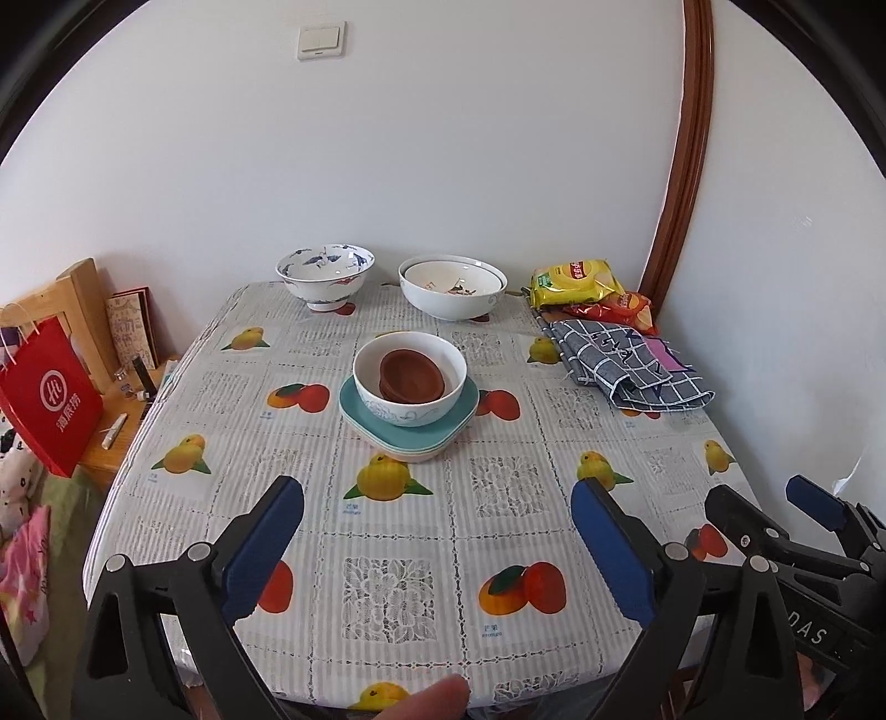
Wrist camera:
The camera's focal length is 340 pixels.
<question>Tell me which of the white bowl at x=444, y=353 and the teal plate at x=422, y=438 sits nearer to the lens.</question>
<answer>The teal plate.</answer>
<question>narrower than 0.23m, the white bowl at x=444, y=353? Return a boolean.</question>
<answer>True</answer>
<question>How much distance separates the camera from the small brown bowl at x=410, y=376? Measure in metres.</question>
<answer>0.370m.</answer>
